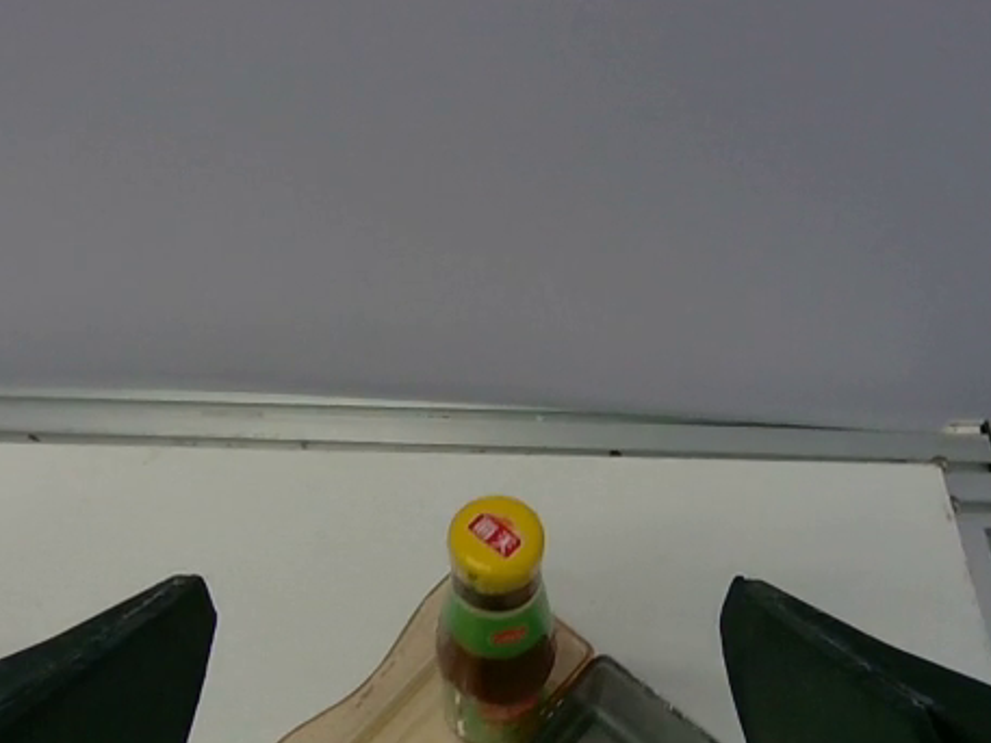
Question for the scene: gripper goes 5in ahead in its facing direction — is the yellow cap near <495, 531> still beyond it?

No

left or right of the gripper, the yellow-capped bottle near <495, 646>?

Right

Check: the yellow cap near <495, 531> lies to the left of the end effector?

No

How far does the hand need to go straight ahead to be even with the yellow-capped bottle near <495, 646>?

Around 8cm

